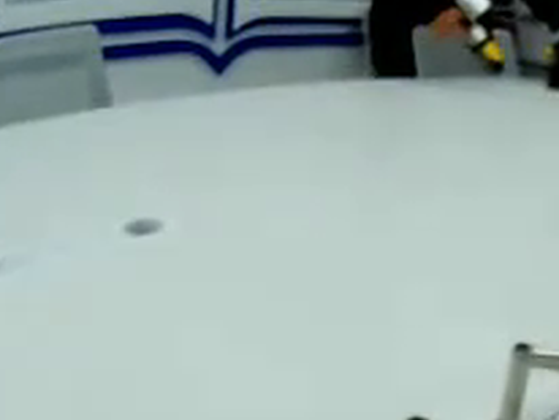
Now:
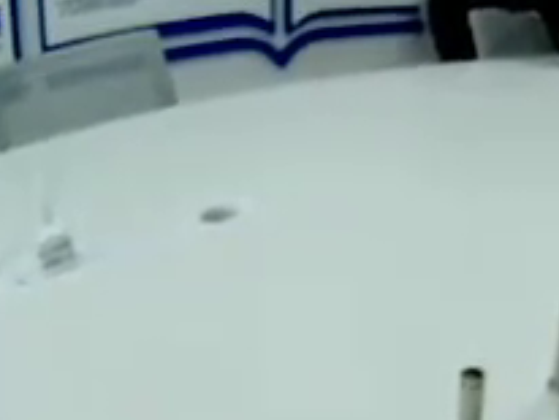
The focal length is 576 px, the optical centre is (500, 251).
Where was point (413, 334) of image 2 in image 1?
[349, 369]
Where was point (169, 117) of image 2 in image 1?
[103, 119]
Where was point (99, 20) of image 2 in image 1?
[40, 11]
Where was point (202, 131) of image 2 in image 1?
[134, 135]
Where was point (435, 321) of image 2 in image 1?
[372, 355]
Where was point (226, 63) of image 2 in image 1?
[163, 66]
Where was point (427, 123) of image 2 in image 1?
[365, 140]
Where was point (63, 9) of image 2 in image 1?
out of view
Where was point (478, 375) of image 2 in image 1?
out of view
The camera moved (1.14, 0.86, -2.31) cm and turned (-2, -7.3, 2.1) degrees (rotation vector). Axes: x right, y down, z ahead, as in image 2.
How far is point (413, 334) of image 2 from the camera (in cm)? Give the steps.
In image 1: (349, 369)
Lens distortion: too large to triangulate
Depth by eye ≈ 37.9 cm
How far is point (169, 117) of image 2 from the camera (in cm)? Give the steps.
In image 1: (103, 119)
Lens distortion: too large to triangulate
Depth by eye ≈ 87.4 cm
